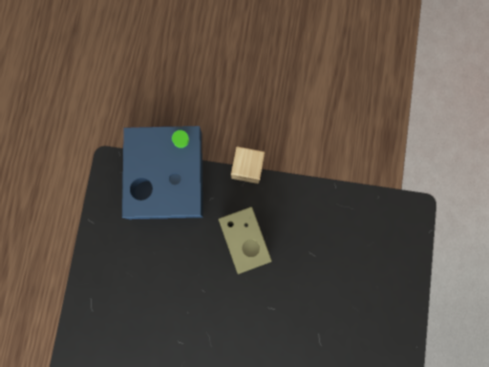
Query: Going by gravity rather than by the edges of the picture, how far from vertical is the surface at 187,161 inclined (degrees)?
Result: 90
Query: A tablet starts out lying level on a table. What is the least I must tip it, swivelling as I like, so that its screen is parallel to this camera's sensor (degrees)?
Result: 9
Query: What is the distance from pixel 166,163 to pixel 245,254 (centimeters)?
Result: 14
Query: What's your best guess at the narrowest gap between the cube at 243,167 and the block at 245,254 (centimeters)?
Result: 4
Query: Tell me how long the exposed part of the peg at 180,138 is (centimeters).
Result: 1
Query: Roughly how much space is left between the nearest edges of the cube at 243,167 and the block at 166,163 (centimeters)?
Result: 4
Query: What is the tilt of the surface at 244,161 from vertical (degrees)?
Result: 90
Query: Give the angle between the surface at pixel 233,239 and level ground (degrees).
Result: 0
